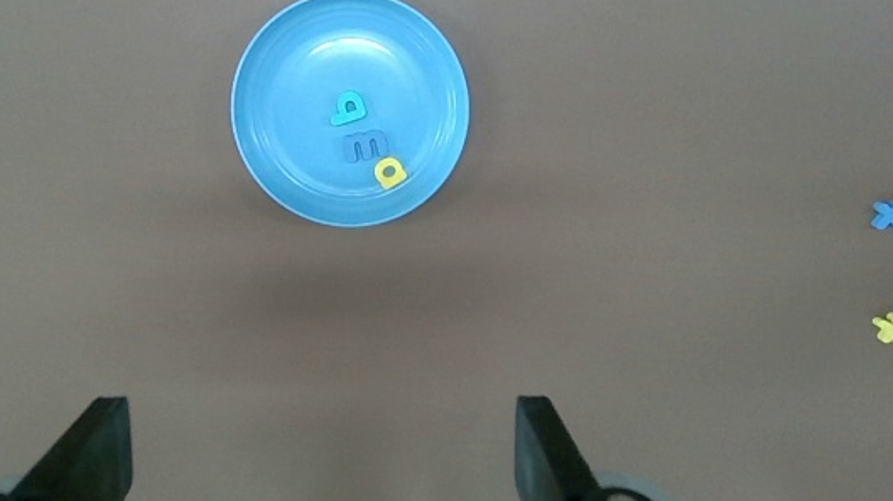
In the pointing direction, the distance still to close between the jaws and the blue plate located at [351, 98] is forty centimetres.
